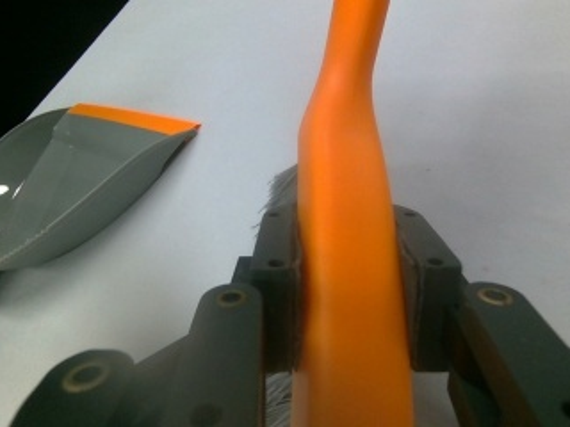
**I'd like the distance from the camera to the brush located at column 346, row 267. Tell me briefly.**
Close to 78 mm.

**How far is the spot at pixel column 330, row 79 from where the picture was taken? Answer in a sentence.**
I'd say 88 mm.

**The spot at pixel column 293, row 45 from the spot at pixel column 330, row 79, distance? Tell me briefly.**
Estimated: 173 mm.

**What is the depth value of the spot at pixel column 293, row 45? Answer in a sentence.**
The spot at pixel column 293, row 45 sits about 243 mm away.

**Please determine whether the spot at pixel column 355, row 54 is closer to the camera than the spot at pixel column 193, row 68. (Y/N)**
Y

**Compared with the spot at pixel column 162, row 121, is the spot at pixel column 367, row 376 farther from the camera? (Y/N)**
N

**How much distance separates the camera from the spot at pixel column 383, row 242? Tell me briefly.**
About 81 mm from the camera.

